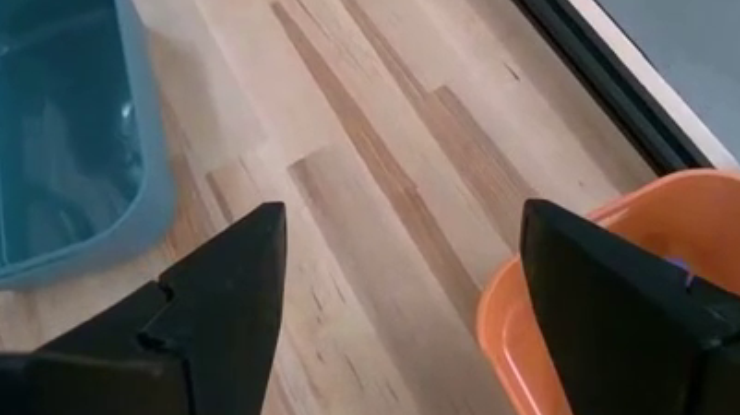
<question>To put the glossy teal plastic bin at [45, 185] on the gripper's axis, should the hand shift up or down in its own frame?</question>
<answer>down</answer>
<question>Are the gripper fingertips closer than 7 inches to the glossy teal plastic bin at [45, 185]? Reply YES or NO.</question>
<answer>NO</answer>
